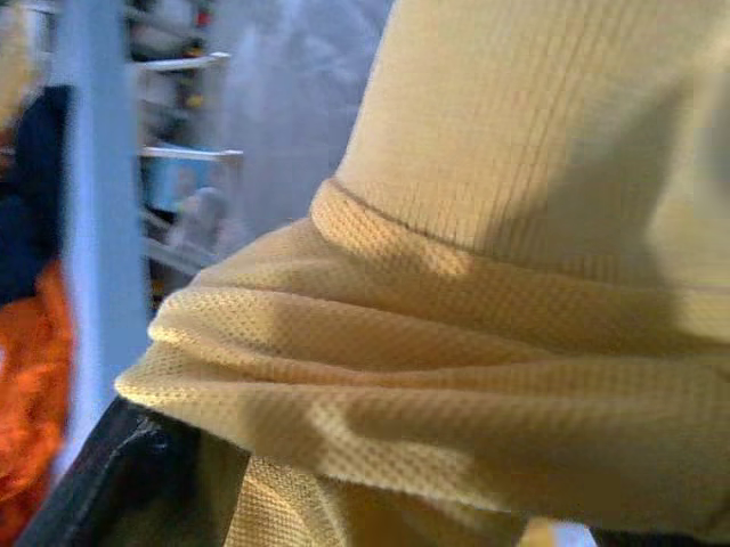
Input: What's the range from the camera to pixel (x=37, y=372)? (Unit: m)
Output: 0.367 m
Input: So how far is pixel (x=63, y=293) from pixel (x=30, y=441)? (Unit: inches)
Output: 5.1 in
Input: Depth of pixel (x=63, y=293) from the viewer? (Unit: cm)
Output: 41.9 cm
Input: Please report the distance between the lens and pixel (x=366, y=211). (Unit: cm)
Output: 7.3 cm
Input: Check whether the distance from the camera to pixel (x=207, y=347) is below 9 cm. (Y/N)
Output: Y
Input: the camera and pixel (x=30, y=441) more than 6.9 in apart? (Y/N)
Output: Y
